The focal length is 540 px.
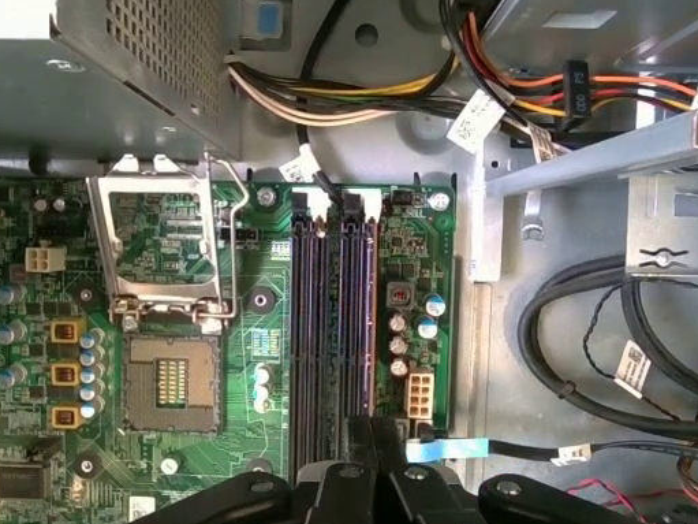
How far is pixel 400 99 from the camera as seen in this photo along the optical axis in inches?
8.69

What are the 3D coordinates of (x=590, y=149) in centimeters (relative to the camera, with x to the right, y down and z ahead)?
(5.8, -2.7, 13.1)

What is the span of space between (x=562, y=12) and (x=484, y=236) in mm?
94

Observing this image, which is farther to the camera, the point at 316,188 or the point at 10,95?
the point at 316,188

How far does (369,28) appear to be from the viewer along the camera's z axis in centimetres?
23.2

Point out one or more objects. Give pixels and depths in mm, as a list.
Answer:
- open processor socket (171,385): 228 mm
- ram (369,315): 201 mm

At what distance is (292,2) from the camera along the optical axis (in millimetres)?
230

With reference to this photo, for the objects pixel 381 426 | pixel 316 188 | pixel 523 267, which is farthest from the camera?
pixel 523 267

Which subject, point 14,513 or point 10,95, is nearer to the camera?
point 10,95

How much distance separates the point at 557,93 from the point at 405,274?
0.090 meters

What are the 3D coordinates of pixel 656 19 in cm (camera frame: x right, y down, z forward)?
(9.5, -7.4, 16.8)

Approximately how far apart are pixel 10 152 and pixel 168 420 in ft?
0.425

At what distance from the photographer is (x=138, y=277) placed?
22.5cm

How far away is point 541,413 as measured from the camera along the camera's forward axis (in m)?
0.246

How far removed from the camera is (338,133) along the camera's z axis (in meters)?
0.233

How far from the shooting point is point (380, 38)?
23.2 centimetres

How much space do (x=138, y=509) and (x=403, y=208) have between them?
0.569 ft

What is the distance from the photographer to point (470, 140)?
203 millimetres
